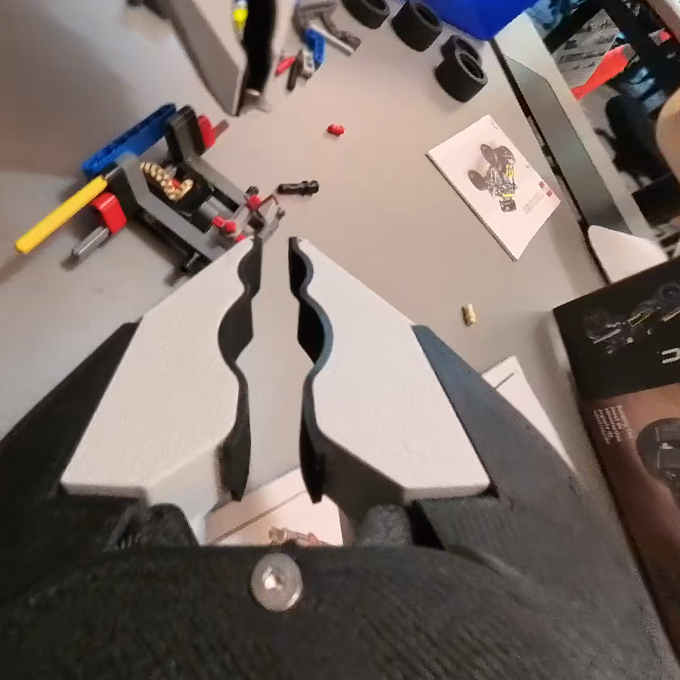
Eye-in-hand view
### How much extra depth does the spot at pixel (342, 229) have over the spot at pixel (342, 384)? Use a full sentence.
With the spot at pixel (342, 384) set to zero depth, the spot at pixel (342, 229) sits at 157 millimetres.

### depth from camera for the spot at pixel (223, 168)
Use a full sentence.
The distance between the lens and the spot at pixel (223, 168) is 203 millimetres.

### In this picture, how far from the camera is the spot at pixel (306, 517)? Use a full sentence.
The spot at pixel (306, 517) appears at a camera distance of 171 millimetres.

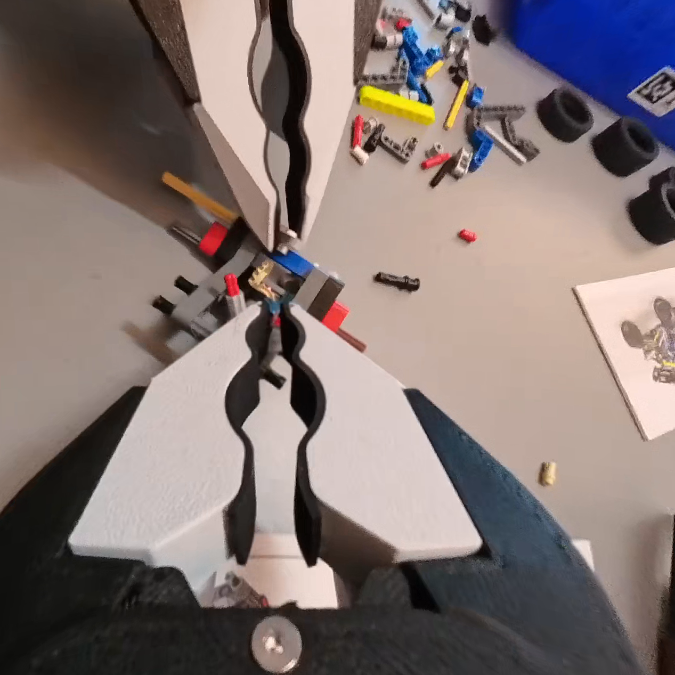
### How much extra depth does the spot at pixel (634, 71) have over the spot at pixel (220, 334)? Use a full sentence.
With the spot at pixel (220, 334) set to zero depth, the spot at pixel (634, 71) sits at 289 millimetres.

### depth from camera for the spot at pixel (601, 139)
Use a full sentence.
The distance between the lens and the spot at pixel (601, 139) is 387 millimetres.

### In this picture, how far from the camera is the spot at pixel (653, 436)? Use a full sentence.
The spot at pixel (653, 436) appears at a camera distance of 298 millimetres.

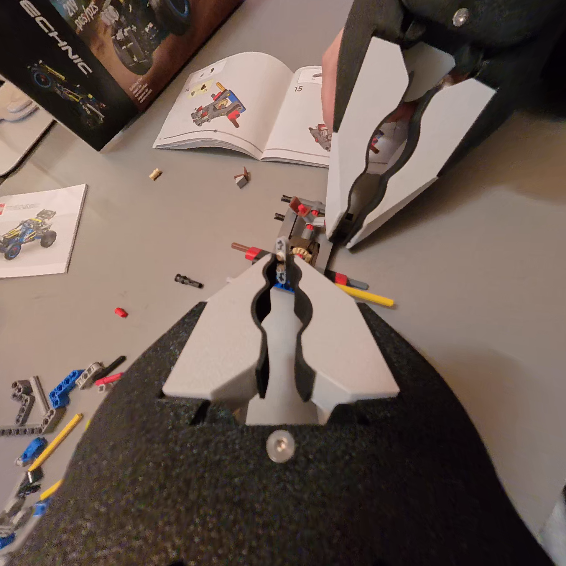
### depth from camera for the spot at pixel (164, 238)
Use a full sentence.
The distance between the lens and the spot at pixel (164, 238) is 223 millimetres.

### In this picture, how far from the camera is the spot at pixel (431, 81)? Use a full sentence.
The spot at pixel (431, 81) appears at a camera distance of 134 millimetres.

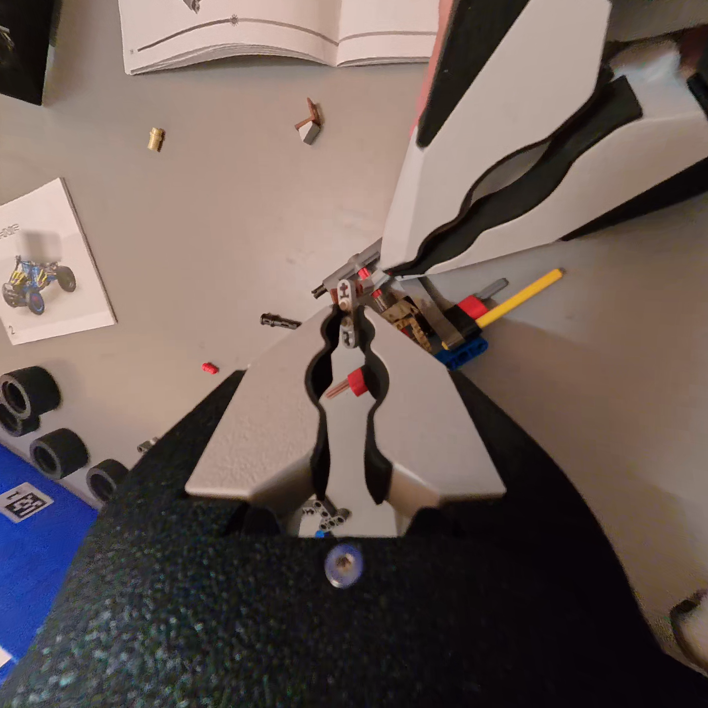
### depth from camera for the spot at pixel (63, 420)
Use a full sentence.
The distance between the lens and the spot at pixel (63, 420) is 299 millimetres.

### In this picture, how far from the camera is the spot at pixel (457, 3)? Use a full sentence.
The spot at pixel (457, 3) appears at a camera distance of 62 millimetres.

